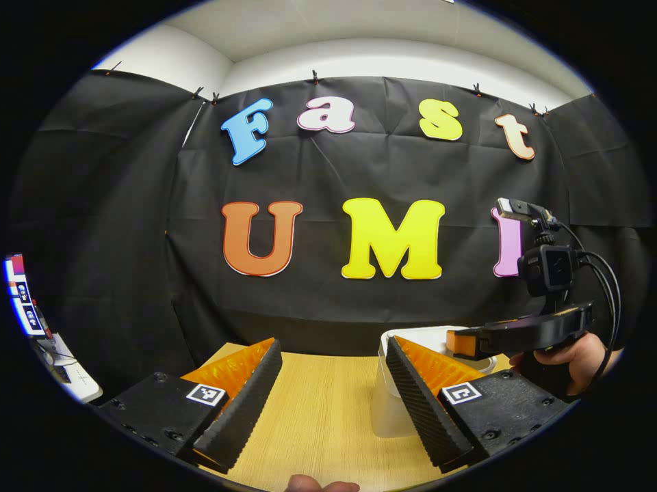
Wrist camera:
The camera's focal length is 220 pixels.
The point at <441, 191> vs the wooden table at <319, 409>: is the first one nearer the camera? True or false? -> False.
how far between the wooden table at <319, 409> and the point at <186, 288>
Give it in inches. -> 23.0 inches.
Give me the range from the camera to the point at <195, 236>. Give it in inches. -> 23.6 inches.
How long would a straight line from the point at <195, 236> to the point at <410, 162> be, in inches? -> 27.1 inches.
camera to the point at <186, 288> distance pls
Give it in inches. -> 24.1 inches.
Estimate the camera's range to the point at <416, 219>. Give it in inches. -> 21.3 inches.
